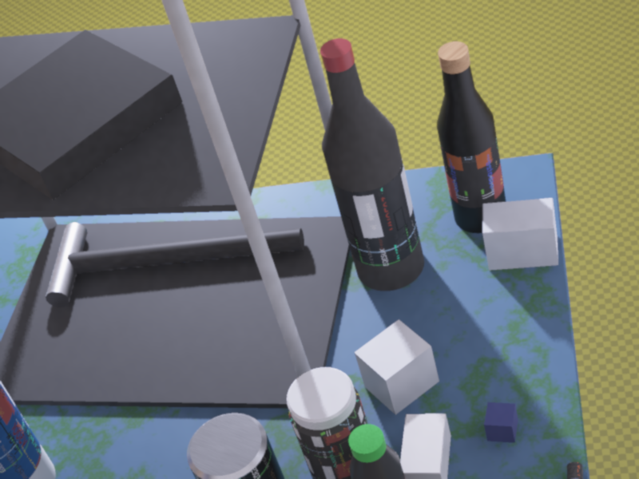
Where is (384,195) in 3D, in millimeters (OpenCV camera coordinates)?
(65, -45, 1253)

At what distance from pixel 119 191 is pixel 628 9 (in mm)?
1761

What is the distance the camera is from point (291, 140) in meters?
2.532

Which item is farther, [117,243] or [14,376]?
[117,243]

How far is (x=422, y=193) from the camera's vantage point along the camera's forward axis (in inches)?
56.83

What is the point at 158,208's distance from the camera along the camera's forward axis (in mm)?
1078

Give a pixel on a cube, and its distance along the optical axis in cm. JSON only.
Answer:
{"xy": [501, 422], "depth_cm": 116.7}

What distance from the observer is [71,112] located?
3.744 feet

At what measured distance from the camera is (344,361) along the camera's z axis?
4.243ft

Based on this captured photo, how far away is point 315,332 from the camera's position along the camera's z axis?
4.327ft

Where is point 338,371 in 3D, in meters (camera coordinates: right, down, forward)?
(0.017, 0.118, 1.111)

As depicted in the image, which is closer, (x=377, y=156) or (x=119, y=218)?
(x=377, y=156)

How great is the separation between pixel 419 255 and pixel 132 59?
37.8 cm

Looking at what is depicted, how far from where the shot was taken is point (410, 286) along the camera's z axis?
134.7 centimetres

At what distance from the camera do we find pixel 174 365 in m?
1.329

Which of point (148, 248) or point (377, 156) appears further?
point (148, 248)

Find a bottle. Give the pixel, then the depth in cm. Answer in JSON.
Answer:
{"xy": [368, 179], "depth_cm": 123.3}

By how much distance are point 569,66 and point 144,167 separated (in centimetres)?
156.4

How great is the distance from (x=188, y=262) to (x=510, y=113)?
1172mm
